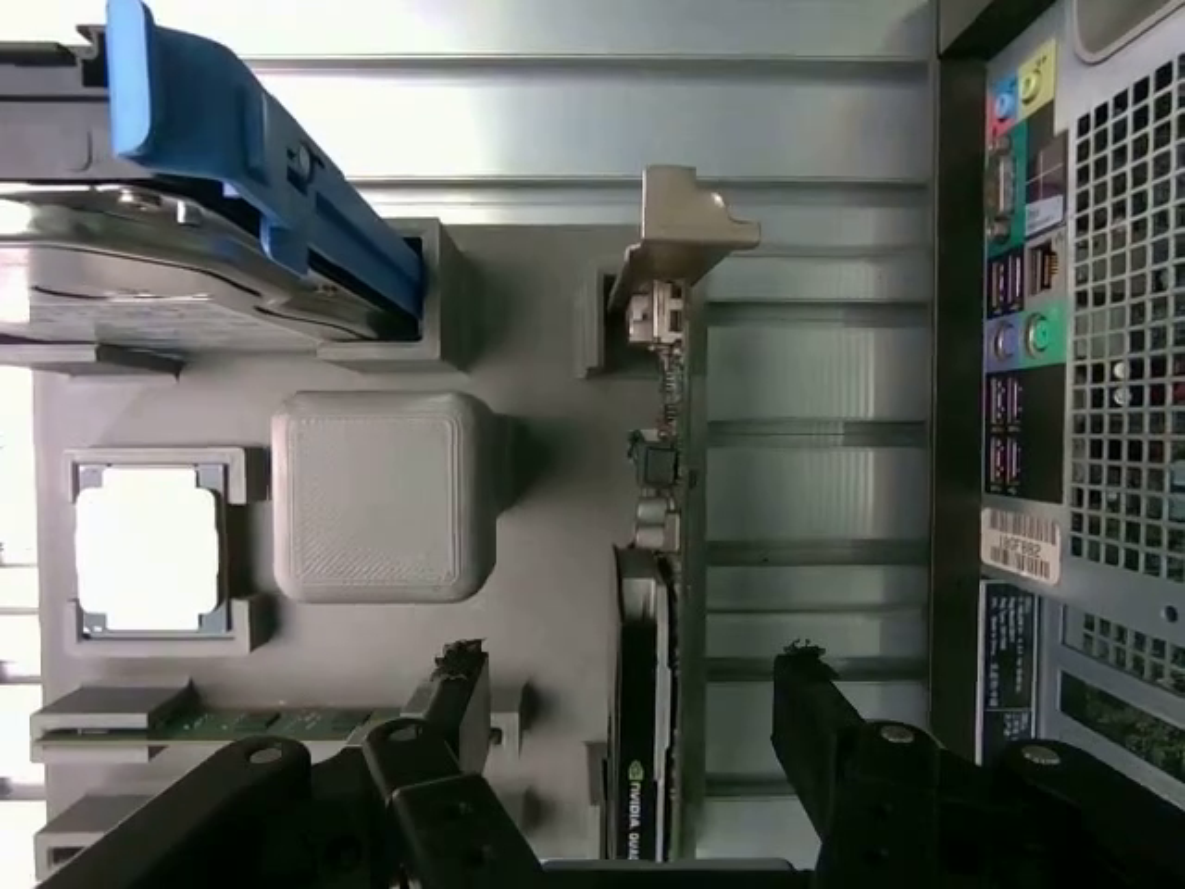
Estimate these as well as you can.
Operator: Set the gripper width for the grey parts holder seen at (389, 480): how wide is it?
Robot: approx. 0.030 m
